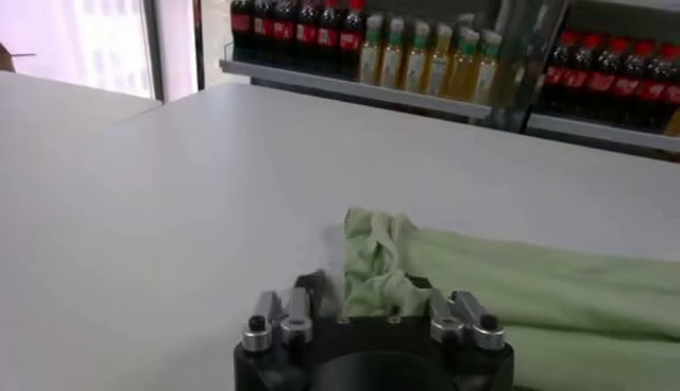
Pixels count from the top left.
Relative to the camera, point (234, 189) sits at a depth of 35 cm.
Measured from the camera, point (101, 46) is 189 cm away.
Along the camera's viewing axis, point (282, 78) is 116 cm out.
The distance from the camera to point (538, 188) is 44 cm.
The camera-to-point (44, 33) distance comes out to 191 cm.
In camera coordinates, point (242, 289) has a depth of 24 cm.
